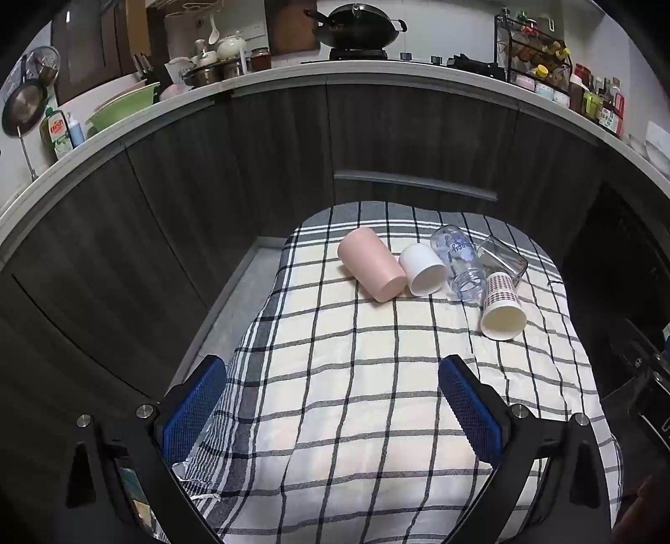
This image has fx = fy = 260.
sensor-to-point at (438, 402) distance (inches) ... 11.0
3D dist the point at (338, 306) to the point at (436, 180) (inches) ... 24.6
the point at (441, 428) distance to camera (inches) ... 10.0
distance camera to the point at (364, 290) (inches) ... 16.0
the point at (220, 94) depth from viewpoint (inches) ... 25.7
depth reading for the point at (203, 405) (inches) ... 3.1
